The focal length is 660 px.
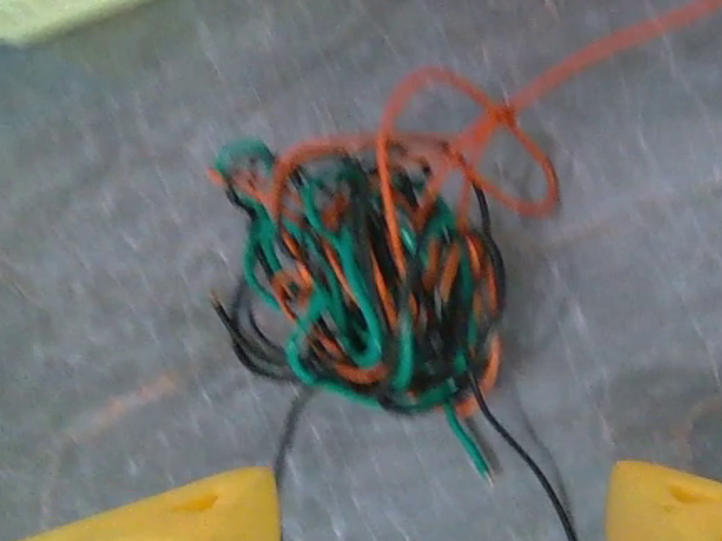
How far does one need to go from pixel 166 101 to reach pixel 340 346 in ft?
0.480

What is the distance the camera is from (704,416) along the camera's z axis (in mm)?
152

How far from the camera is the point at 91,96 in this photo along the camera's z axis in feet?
0.986

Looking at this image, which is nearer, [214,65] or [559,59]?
[559,59]

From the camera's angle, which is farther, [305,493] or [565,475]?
[305,493]

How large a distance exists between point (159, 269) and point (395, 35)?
0.132 meters

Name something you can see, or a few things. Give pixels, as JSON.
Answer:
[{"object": "thin black strand", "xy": [554, 498]}]

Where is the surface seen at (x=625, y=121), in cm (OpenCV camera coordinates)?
(7.1, -4.0, 16.6)

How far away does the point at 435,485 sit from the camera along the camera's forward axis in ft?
0.637

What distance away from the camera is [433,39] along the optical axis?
0.661 ft

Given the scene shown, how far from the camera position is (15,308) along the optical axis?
324mm

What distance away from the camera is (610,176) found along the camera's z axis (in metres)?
0.168

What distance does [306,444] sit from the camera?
0.222 m

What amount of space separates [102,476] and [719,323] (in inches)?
9.55

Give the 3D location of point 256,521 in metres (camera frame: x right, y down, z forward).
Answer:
(-0.013, 0.033, 0.088)

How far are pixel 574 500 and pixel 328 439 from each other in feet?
0.269

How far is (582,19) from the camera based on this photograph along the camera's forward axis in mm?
174
